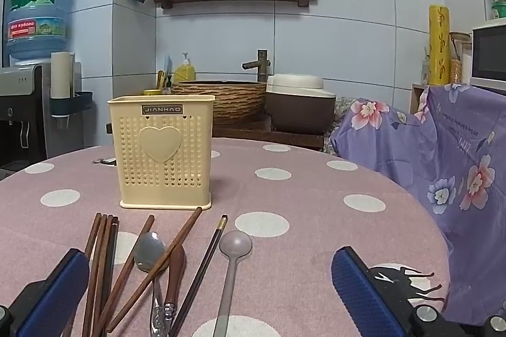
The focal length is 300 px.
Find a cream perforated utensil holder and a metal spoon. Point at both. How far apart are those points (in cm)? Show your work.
Cream perforated utensil holder: pixel (161, 153), depth ≈ 40.2 cm
Metal spoon: pixel (151, 255), depth ≈ 29.8 cm
Offset across the image ≈ 10.9 cm
Depth offset = 40.2 − 29.8 = 10.4 cm
Straight-line distance = √(offset across the image² + depth offset²) = √(10.9² + 10.4²) = 15.1 cm
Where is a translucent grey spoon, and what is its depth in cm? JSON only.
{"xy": [234, 270], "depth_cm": 29.4}
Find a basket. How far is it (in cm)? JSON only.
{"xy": [224, 98], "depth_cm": 102.1}
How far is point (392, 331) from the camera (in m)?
0.061
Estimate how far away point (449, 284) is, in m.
0.232
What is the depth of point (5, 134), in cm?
103.2
